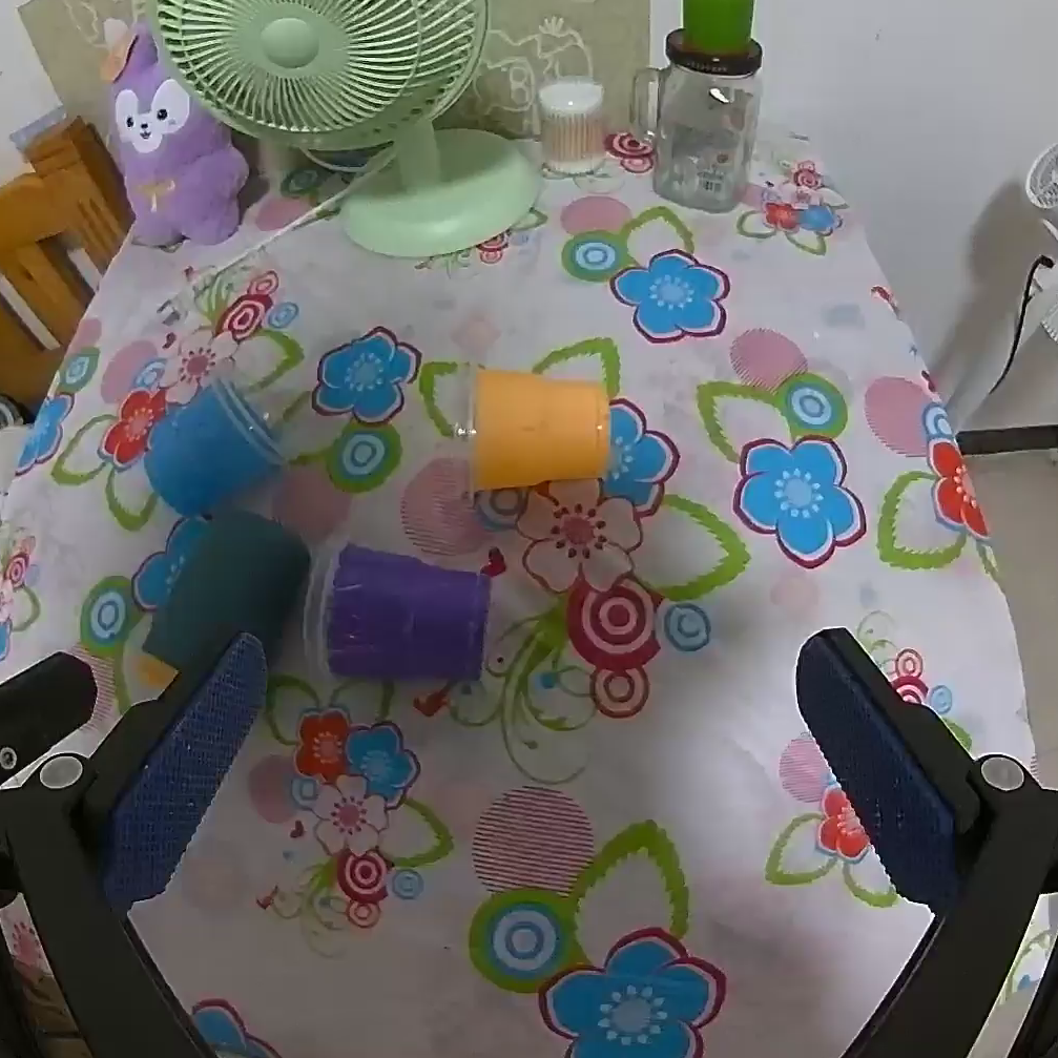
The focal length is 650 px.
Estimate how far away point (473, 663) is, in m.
0.28
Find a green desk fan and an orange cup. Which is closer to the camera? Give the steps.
Green desk fan: at (326, 47), depth ≈ 29.8 cm
Orange cup: at (541, 431), depth ≈ 32.8 cm
Comparison: 29.8 < 32.8
Answer: green desk fan
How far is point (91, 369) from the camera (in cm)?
46.8
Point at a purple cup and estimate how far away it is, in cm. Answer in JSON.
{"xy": [410, 615], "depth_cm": 27.6}
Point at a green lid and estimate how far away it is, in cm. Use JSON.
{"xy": [719, 17], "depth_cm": 35.9}
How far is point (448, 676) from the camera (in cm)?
28.5
